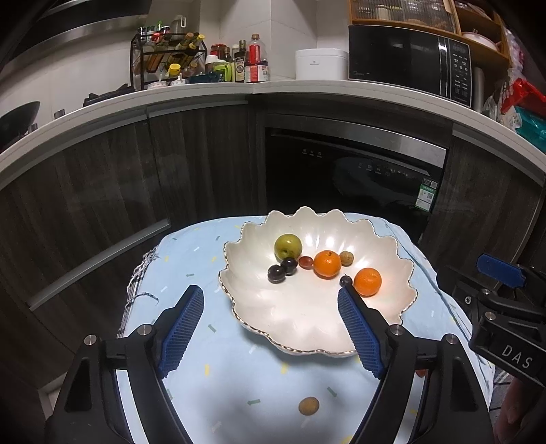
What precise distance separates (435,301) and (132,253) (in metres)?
0.752

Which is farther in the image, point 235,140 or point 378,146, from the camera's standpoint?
point 235,140

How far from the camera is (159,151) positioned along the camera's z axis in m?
0.485

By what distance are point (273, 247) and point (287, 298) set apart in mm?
102

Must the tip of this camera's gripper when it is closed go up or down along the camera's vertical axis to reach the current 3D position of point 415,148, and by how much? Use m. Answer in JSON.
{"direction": "up", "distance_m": 0.238}

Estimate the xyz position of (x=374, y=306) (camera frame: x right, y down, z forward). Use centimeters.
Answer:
(15.4, 10.9, 26.8)

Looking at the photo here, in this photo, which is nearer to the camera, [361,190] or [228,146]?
[361,190]

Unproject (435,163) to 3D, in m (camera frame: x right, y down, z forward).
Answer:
(0.396, -0.166, 0.364)

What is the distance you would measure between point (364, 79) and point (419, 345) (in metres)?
0.772

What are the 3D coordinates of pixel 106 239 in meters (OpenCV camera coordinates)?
(-0.455, 0.021, 0.453)

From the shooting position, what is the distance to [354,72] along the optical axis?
20.58 inches

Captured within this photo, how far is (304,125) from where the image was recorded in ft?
1.895

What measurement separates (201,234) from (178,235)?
0.055 m

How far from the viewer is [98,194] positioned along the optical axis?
39.3cm

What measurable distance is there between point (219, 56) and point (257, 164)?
0.594 metres

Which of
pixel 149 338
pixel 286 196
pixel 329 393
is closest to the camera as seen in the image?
pixel 149 338

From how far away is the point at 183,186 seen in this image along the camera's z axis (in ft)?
1.949

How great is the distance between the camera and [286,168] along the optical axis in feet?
2.316

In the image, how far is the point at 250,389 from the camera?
0.191 m

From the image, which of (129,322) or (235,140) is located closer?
(129,322)

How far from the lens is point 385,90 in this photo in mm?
346

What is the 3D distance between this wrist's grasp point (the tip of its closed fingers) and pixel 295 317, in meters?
0.168

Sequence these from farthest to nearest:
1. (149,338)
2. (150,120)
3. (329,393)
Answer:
(150,120) > (329,393) > (149,338)

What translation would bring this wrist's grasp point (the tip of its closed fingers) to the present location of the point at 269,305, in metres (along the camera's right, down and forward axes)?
(-0.001, 0.071, 0.159)

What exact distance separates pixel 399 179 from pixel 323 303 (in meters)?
0.391

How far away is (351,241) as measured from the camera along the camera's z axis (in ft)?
1.202

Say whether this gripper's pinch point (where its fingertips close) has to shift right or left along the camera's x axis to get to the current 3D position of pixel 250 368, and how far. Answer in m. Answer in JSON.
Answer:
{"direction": "left", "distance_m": 0.023}
